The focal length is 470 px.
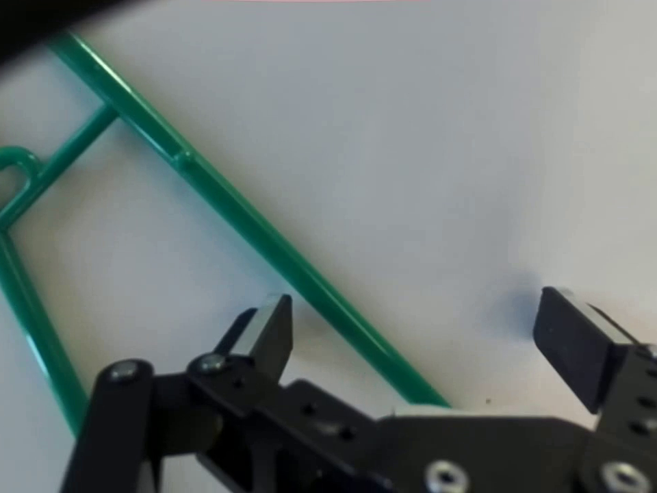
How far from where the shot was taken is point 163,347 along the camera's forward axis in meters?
0.15

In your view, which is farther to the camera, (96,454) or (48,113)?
(48,113)

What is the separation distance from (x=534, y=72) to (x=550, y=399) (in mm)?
109

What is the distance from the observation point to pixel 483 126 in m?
0.15

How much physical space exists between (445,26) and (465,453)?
127 mm

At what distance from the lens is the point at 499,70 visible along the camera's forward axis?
0.15m

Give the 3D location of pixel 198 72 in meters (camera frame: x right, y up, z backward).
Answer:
(-0.040, 0.054, -0.145)

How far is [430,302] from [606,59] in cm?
9.7

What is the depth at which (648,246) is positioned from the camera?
16.1 centimetres

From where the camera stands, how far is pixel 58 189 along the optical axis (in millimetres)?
146

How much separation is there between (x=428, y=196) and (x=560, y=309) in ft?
0.17

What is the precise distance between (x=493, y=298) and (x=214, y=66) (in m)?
0.12

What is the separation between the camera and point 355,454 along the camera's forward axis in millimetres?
78

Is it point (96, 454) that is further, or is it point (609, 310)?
point (609, 310)

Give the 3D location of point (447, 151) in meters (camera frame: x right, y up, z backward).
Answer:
(0.038, 0.031, -0.153)

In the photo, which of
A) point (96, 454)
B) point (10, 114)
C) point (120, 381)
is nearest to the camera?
point (96, 454)

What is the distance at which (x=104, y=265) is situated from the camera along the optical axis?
0.15 meters

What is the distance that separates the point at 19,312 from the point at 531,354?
167 mm

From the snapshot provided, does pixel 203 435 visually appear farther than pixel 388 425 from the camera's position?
Yes

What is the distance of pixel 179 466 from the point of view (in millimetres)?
160

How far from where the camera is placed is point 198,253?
0.15 m

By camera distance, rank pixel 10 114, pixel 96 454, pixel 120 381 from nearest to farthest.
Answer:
pixel 96 454 → pixel 120 381 → pixel 10 114

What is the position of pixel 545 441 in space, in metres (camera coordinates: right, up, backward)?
(0.037, -0.033, -0.081)
